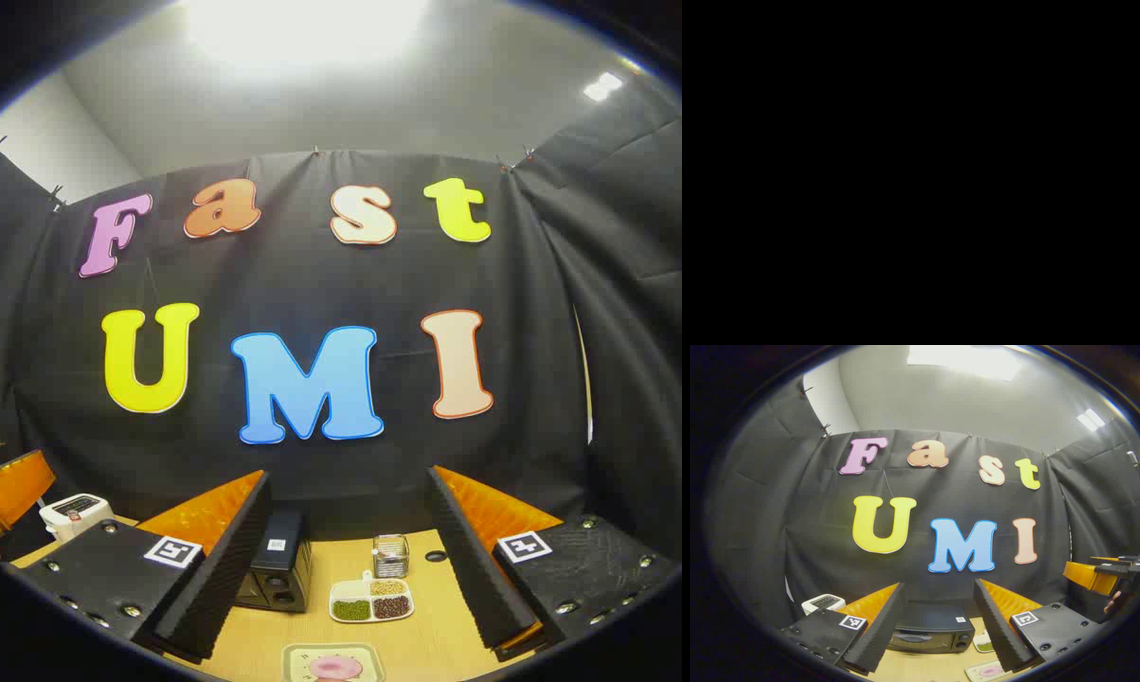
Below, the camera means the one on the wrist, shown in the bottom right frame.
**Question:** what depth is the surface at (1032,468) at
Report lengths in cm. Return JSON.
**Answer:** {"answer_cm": 83.7}

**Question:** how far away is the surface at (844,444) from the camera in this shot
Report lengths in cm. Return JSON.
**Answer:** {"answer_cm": 93.0}

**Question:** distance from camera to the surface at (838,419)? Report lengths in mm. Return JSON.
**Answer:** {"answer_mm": 1658}

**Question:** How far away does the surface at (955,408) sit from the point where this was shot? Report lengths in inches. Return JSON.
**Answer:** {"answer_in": 66.4}

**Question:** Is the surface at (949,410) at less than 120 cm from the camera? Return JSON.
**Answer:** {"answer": false}

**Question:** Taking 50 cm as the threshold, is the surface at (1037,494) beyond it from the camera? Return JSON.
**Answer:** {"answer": true}

